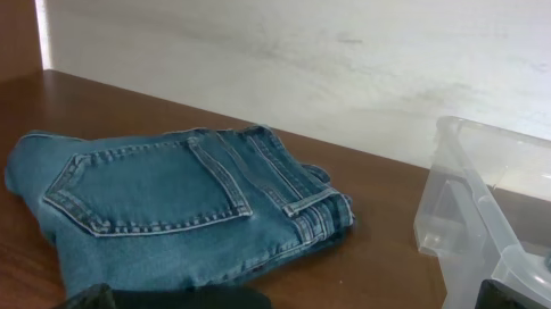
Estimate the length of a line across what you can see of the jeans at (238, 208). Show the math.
Real size ≈ 28.0 cm
Endpoints: (33, 214), (349, 205)
Size in pixels = √((349 − 33)² + (214 − 205)²) = 316 px
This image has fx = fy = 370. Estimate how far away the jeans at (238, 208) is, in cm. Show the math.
Depth = focal length × real size / size in pixels = 370 × 28.0 / 316 = 32.8 cm
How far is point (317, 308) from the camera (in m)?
0.319
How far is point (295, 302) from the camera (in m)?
0.321
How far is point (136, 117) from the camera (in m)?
0.575
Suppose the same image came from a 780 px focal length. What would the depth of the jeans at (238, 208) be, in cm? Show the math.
Depth = focal length × real size / size in pixels = 780 × 28.0 / 316 = 69.1 cm
